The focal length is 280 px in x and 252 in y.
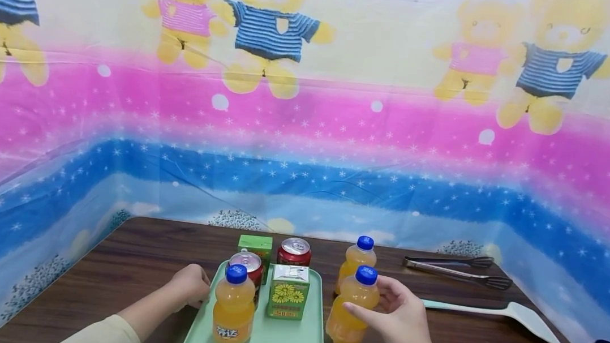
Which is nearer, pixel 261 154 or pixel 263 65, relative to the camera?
pixel 263 65

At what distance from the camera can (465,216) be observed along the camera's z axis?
760mm

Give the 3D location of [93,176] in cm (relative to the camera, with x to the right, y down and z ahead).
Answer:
(-47.3, 1.3, 61.8)

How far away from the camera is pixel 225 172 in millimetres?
707

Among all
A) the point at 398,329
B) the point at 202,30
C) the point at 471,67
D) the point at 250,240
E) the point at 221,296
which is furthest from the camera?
the point at 471,67

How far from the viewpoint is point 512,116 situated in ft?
2.299

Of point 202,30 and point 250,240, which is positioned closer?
point 250,240

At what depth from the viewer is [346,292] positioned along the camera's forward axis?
413 mm

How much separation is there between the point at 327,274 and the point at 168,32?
0.677m

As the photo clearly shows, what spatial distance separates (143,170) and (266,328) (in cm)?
51.2

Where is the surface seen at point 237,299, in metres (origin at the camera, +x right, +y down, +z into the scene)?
(-0.098, 0.205, 0.396)

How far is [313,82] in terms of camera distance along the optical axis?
26.26 inches

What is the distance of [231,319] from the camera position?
1.313 ft

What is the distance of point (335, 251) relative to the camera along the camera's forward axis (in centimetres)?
72.2

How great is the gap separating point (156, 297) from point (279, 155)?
1.414ft

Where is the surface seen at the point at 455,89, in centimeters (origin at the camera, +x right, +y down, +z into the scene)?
(34.9, -21.1, 68.0)

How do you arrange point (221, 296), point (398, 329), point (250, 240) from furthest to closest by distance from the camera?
point (250, 240)
point (221, 296)
point (398, 329)

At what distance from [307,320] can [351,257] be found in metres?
0.151

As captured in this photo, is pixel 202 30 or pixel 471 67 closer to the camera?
pixel 202 30

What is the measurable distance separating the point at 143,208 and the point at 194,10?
531mm

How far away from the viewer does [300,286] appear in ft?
1.537

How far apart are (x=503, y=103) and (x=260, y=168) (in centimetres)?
59.5

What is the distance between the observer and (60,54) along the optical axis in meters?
0.483
